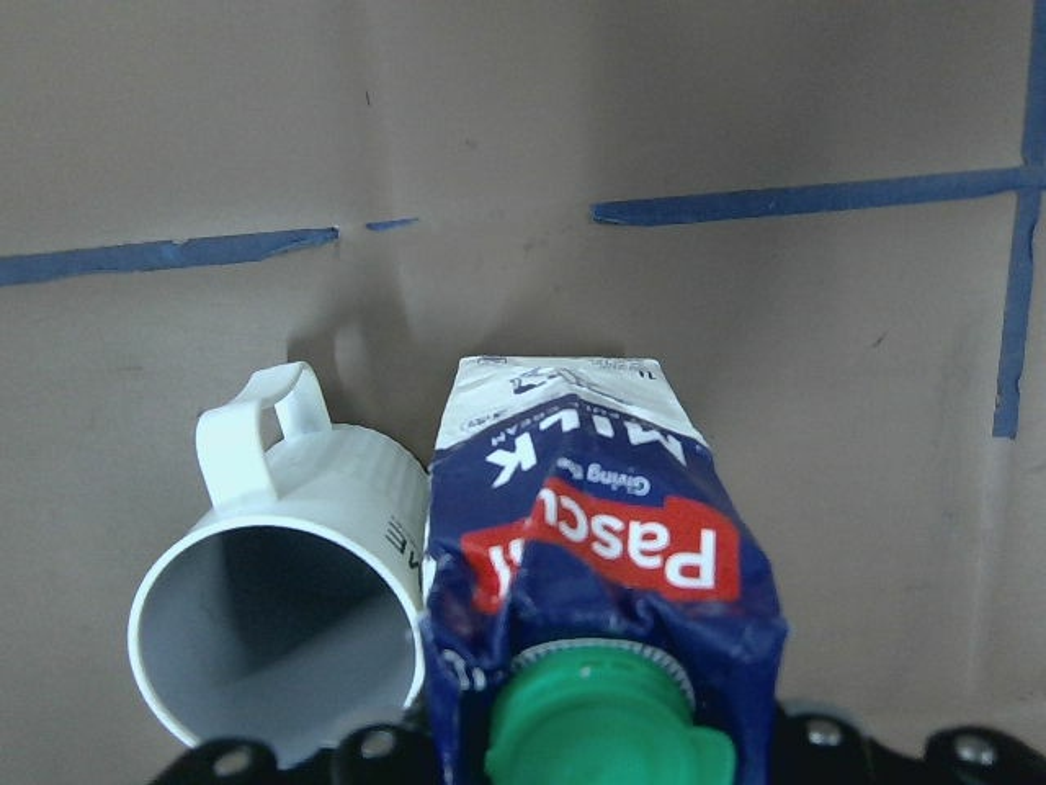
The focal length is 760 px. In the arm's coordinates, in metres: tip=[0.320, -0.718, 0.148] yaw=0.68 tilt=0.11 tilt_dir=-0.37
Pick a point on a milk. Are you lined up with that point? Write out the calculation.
Milk: pixel (598, 556)
Where the gripper would land: (538, 467)
Gap right in the picture ≈ 0.000 m
Gap up in the picture ≈ 0.036 m (measured parallel to the ground, though from here the point appears below the landing spot)
Picture right, in the arm's axes = (cos(yaw), sin(yaw)) = (cos(0.68), sin(0.68)) = (0.778, 0.629)
Picture up, in the arm's axes = (-sin(yaw), cos(yaw)) = (-0.629, 0.778)
Move = gap right × picture right + gap up × picture up = 0.000 × (0.778, 0.629) + 0.036 × (-0.629, 0.778) = (-0.023, 0.028) m
Target = tip + move = (0.320, -0.718) + (-0.023, 0.028) = (0.297, -0.690) m
Length of the move = √((-0.023)² + 0.028²) = 0.036 m
Lined up (within 0.02 m)? 0.036 ≥ 0.02, so no
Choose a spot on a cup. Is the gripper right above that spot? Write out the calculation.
Cup: pixel (280, 638)
Where the gripper would land: (538, 467)
Gap right in the picture ≈ -0.093 m
Gap up in the picture ≈ -0.045 m
Picture right, in the arm's axes = (cos(yaw), sin(yaw)) = (cos(0.68), sin(0.68)) = (0.778, 0.629)
Picture up, in the arm's axes = (-sin(yaw), cos(yaw)) = (-0.629, 0.778)
Move = gap right × picture right + gap up × picture up = -0.093 × (0.778, 0.629) + (-0.045) × (-0.629, 0.778) = (-0.044, -0.094) m
Target = tip + move = (0.320, -0.718) + (-0.044, -0.094) = (0.276, -0.812) m
Length of the move = √((-0.044)² + (-0.094)²) = 0.104 m
Lined up (within 0.02 m)? 0.104 ≥ 0.02, so no
